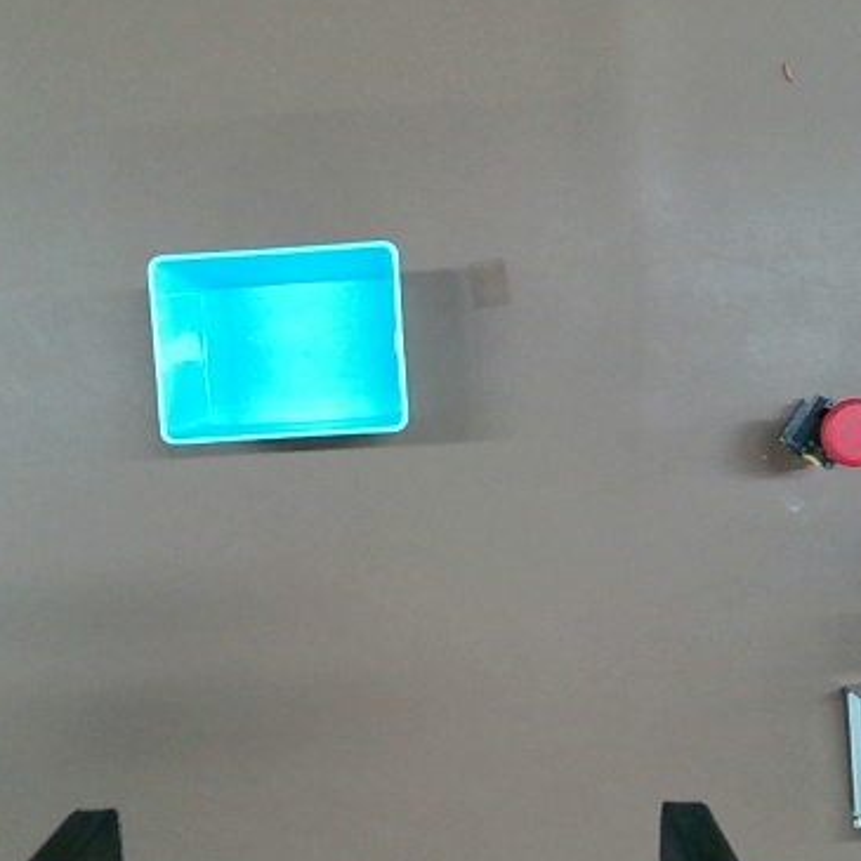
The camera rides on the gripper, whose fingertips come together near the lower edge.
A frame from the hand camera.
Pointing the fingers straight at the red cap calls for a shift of 237 mm to the right and 63 mm up.
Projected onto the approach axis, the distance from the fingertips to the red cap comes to 356 mm.
